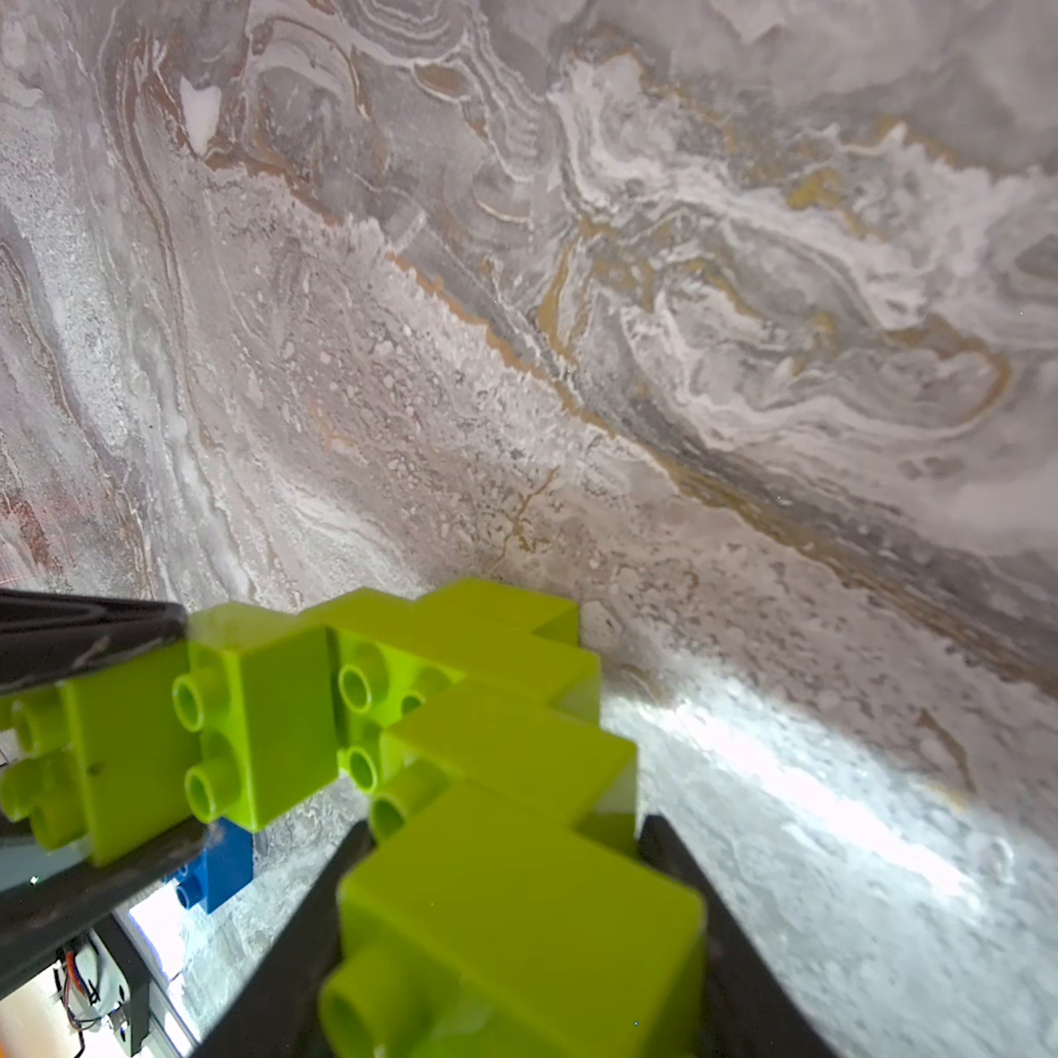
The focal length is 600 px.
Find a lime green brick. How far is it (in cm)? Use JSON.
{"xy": [520, 943], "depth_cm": 5.8}
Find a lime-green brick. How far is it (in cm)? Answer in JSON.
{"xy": [252, 697], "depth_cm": 10.7}
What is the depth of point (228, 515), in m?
0.208
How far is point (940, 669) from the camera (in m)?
0.097
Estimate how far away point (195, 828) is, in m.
0.114
